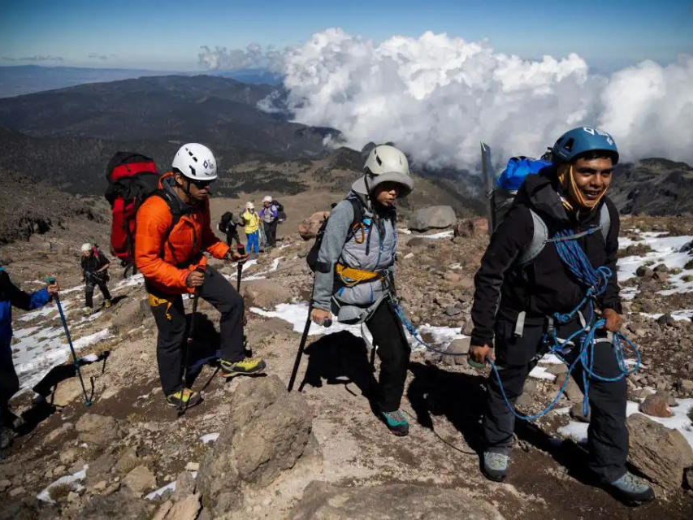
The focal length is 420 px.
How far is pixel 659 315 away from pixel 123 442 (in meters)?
9.58

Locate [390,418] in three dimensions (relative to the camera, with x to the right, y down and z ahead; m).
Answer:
(0.55, 1.99, 5.21)

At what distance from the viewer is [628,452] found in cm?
410

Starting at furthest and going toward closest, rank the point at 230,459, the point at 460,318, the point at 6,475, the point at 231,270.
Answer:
the point at 231,270, the point at 460,318, the point at 6,475, the point at 230,459

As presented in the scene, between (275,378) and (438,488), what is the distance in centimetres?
214

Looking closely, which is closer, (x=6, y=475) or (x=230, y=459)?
(x=230, y=459)

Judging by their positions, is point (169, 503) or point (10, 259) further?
point (10, 259)

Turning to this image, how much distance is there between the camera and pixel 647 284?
9703mm

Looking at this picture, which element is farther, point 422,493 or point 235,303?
point 235,303

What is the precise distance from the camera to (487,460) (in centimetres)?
437

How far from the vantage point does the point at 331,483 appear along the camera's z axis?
4.18m

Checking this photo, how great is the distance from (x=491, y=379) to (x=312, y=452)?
81.0 inches

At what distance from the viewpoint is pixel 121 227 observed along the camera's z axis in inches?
218

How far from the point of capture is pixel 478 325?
382 centimetres

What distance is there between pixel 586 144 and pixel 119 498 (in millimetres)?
5352

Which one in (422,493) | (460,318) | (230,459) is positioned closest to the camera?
(422,493)

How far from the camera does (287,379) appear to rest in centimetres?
677

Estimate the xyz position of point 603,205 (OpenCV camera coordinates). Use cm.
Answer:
(235, -49, 372)

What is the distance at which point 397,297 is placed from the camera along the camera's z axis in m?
5.01

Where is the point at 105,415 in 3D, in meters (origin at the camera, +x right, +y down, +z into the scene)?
(-3.84, 2.48, 6.81)

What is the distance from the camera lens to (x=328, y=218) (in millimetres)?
4523

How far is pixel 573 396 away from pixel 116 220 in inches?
261

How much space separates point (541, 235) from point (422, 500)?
7.91 ft
